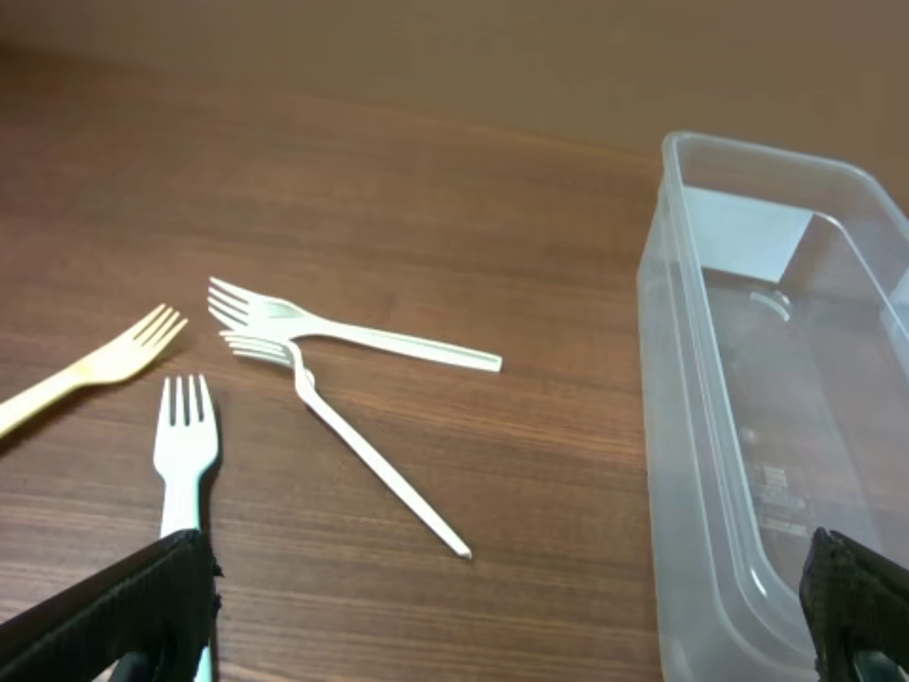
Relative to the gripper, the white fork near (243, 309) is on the left.
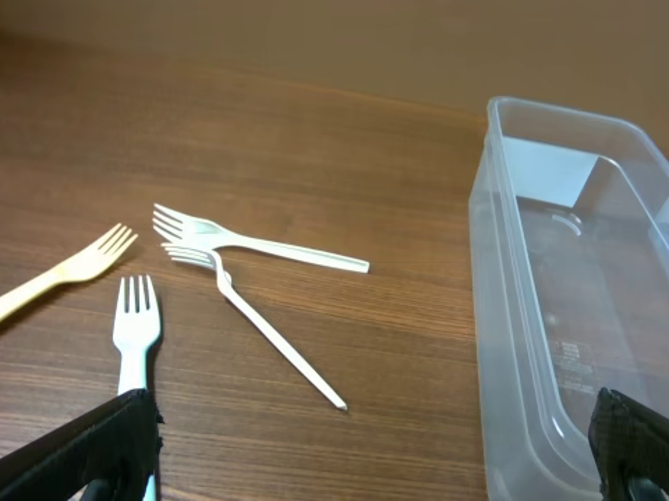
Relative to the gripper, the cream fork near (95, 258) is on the left.
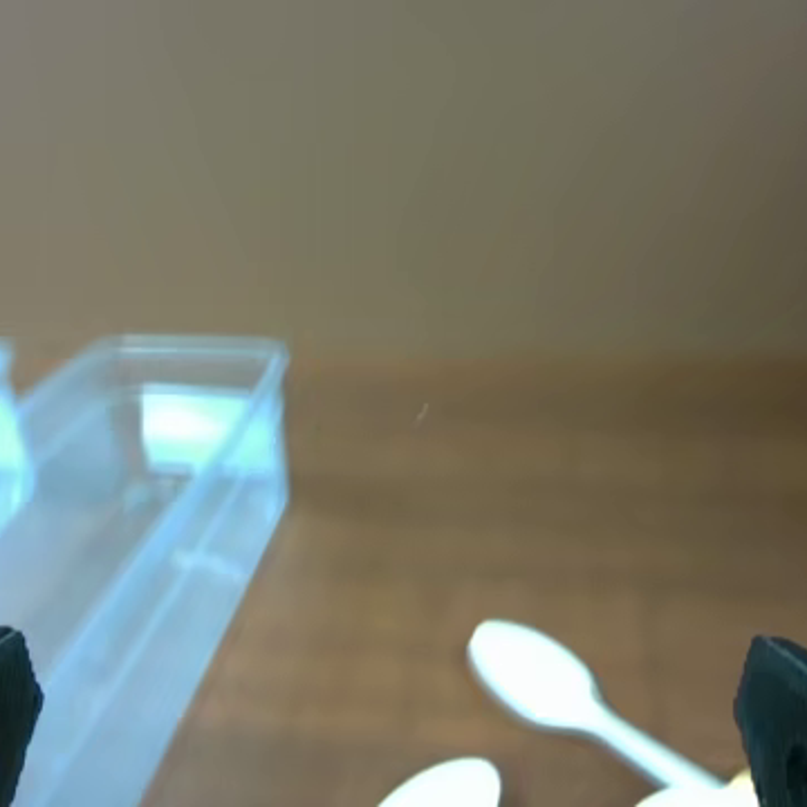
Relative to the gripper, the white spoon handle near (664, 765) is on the right.
